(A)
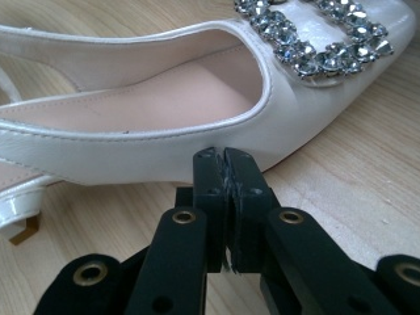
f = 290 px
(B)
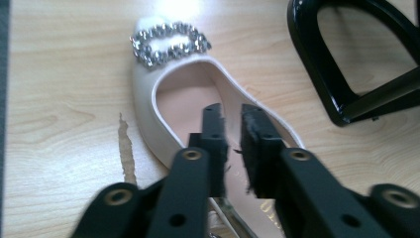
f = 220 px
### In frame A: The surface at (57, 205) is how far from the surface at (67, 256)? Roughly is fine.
around 31 millimeters

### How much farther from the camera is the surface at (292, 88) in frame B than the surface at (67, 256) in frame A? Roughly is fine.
104 millimeters

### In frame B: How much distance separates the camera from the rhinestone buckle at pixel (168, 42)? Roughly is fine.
around 164 millimeters

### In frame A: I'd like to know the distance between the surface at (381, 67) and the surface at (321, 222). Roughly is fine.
around 74 millimeters

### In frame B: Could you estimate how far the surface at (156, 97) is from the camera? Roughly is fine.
around 188 millimeters

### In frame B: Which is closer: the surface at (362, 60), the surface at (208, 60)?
the surface at (208, 60)

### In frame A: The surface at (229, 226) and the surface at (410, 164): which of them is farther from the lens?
the surface at (410, 164)

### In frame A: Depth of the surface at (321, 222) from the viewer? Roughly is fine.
around 114 millimeters

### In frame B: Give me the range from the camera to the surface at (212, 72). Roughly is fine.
around 186 millimeters

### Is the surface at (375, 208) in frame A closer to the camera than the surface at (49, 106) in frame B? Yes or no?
yes

